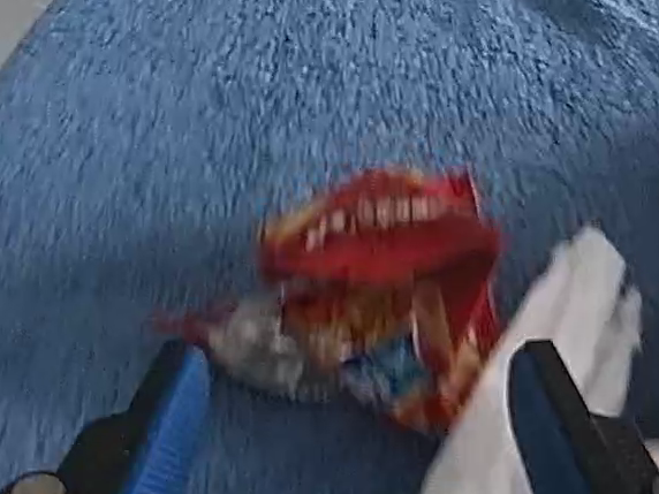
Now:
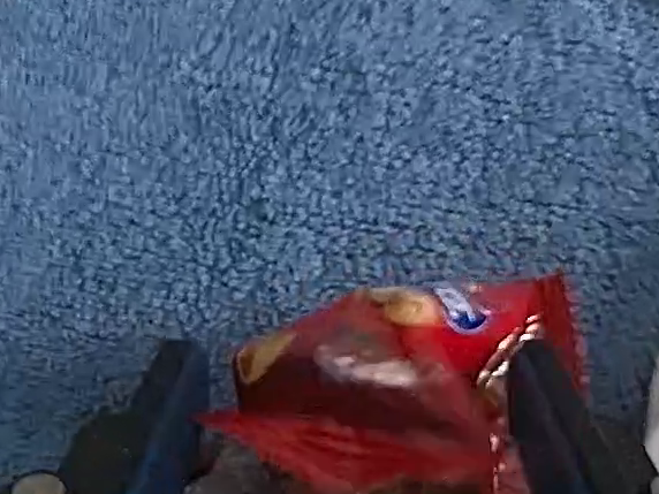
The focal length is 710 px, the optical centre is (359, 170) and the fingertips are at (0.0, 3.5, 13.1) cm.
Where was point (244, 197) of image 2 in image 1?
[257, 148]
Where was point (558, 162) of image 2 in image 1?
[481, 129]
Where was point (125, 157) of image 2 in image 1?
[168, 123]
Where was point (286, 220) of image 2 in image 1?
[287, 162]
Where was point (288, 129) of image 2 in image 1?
[286, 106]
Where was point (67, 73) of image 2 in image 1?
[118, 66]
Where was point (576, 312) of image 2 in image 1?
[492, 221]
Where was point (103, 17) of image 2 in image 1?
[143, 29]
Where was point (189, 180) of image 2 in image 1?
[216, 138]
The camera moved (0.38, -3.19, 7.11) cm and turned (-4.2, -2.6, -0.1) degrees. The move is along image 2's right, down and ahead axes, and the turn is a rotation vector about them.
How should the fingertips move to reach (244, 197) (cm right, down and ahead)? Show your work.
Same point in image 1: (257, 148)
Lens distortion: small
Without the rotation = (257, 148) rotated by (4.2, 2.6, 0.1) degrees = (289, 96)
Parallax in y = 96 − 197 = -101 px
Pixels from centre = 96 − 170 = -74 px
Depth = (focal length × move down − pixels from centre × move ahead) / parallax = (710 × (-3.19) − (-74) × 7.11) / (-101) = (-2264.9 − (-526.14)) / (-101) = -1738.76 / (-101) = 17.2 cm
Right of the camera = (x − centre x) × depth / focal length = (244 − 359) × 17.2 / 710 = -2.8 cm
Down from the camera = (y − centre y) × depth / focal length = (197 − 170) × 17.2 / 710 = 0.7 cm
Offset = (right, down, depth) − fingertips = (-2.8, 0.7, 17.2) − (0.0, 3.5, 13.1) = (-2.8, -2.8, 4.1) cm
Between the fingers? no
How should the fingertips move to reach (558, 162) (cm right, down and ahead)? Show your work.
Same point in image 1: (481, 129)
Lens distortion: small
Without the rotation = (481, 129) rotated by (4.2, 2.6, 0.1) degrees = (516, 76)
Parallax in y = 76 − 162 = -86 px
Pixels from centre = 76 − 170 = -94 px
Depth = (focal length × move down − pixels from centre × move ahead) / parallax = (710 × (-3.19) − (-94) × 7.11) / (-86) = (-2264.9 − (-668.34)) / (-86) = -1596.56 / (-86) = 18.6 cm
Right of the camera = (x − centre x) × depth / focal length = (558 − 359) × 18.6 / 710 = 5.2 cm
Down from the camera = (y − centre y) × depth / focal length = (162 − 170) × 18.6 / 710 = -0.2 cm
Offset = (right, down, depth) − fingertips = (5.2, -0.2, 18.6) − (0.0, 3.5, 13.1) = (5.2, -3.7, 5.5) cm
Between the fingers? no
